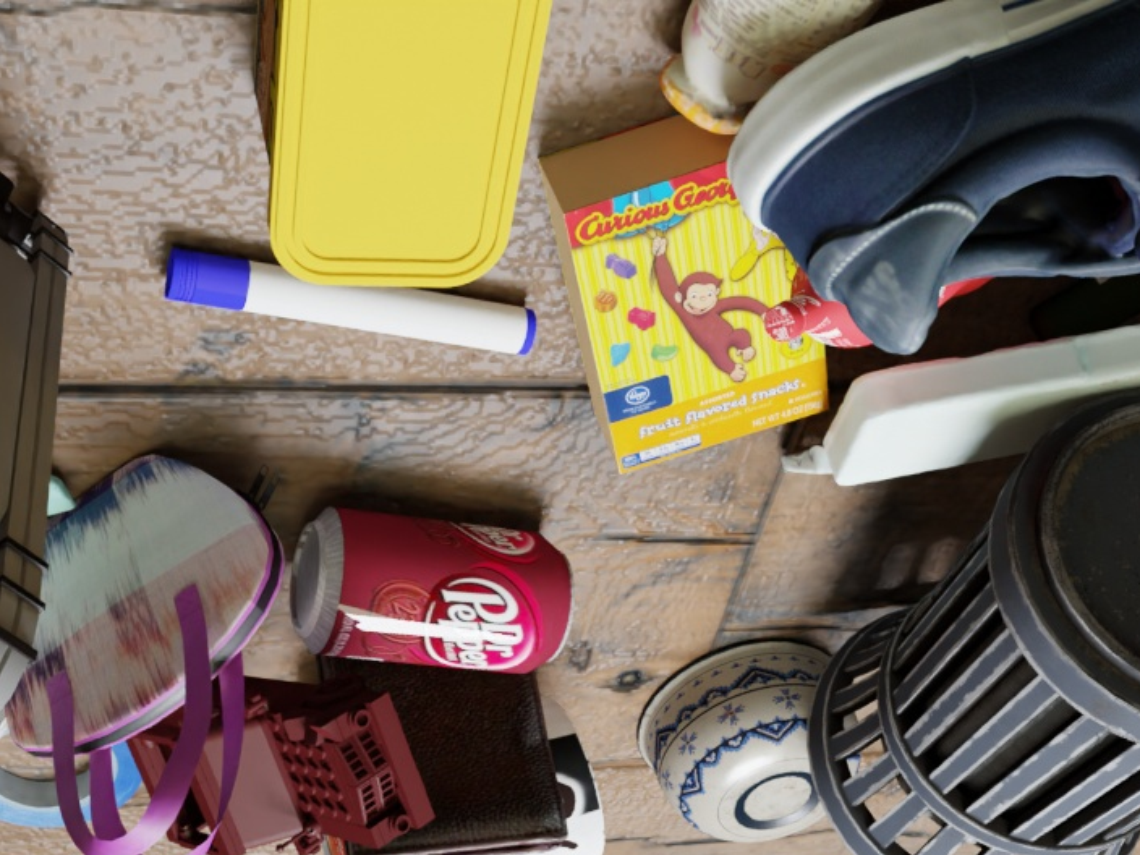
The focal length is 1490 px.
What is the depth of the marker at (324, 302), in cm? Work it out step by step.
Edge pixels: (165, 271), (535, 334)
Physical size across the line of sight ≈ 14.2 cm
Size in pixels = √((535 - 165)² + (334 - 271)²) = 375 px
Depth = focal length × physical size / size in pixels = 1490 × 14.2 / 375 = 56.4 cm
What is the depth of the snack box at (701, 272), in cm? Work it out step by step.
Edge pixels: (633, 128), (728, 441)
Physical size across the line of sight ≈ 12.6 cm
Size in pixels = √((728 - 633)² + (441 - 128)²) = 327 px
Depth = focal length × physical size / size in pixels = 1490 × 12.6 / 327 = 57.4 cm
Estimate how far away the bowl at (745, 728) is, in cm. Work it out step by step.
Edge pixels: (735, 644), (735, 841)
Physical size across the line of sight ≈ 10.3 cm
Size in pixels = 841 - 644 = 197 px
Depth = focal length × physical size / size in pixels = 1490 × 10.3 / 197 = 77.9 cm
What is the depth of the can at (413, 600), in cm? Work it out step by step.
Edge pixels: (289, 576), (571, 610)
Physical size across the line of sight ≈ 12.3 cm
Size in pixels = √((571 - 289)² + (610 - 576)²) = 284 px
Depth = focal length × physical size / size in pixels = 1490 × 12.3 / 284 = 64.5 cm
